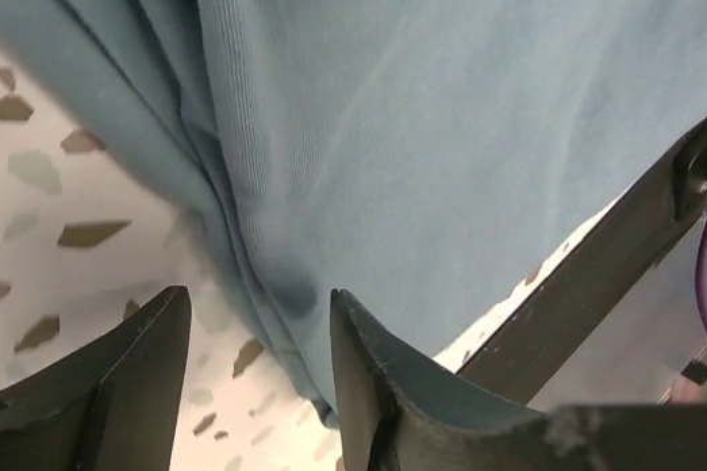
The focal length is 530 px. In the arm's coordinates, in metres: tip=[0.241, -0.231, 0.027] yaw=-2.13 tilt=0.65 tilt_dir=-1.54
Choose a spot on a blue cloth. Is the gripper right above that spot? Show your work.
Blue cloth: pixel (394, 83)
Spot straight below the gripper: (249, 287)
Gap right in the picture ≈ 0.050 m
Gap up in the picture ≈ 0.052 m
Picture right, in the arm's axes = (cos(yaw), sin(yaw)) = (cos(-2.13), sin(-2.13)) = (-0.531, -0.848)
Picture up, in the arm's axes = (-sin(yaw), cos(yaw)) = (0.848, -0.531)
Move = gap right * picture right + gap up * picture up = 0.050 * (-0.531, -0.848) + 0.052 * (0.848, -0.531) = (0.018, -0.070) m
New position = tip + move = (0.241, -0.231) + (0.018, -0.070) = (0.259, -0.301) m
Length of the move = sqrt(0.018^2 + (-0.070)^2) = 0.072 m
Lined up (within 0.02 m)? 0.072 >= 0.02, so no
